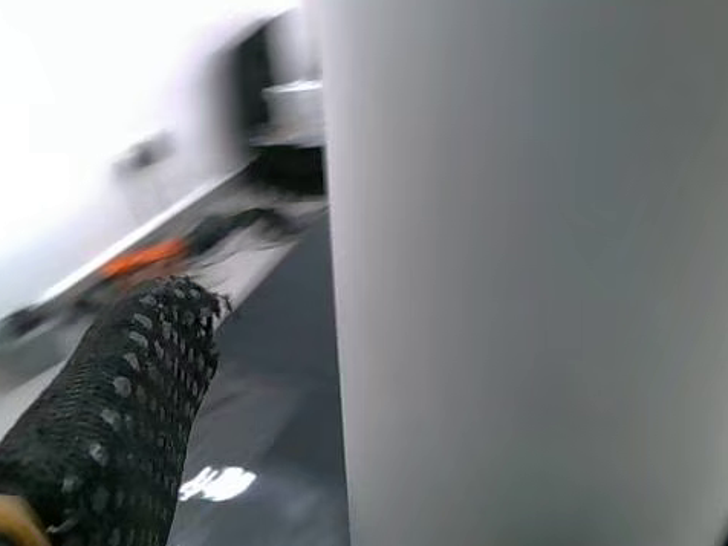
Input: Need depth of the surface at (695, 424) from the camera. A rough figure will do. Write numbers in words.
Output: five centimetres
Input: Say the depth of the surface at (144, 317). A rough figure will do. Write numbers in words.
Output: eight centimetres
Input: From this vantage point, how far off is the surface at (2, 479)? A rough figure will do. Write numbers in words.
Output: six centimetres
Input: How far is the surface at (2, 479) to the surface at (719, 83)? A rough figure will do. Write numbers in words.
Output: seven centimetres
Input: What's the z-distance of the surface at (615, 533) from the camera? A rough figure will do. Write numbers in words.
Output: six centimetres
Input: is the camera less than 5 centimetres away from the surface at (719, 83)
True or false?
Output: true
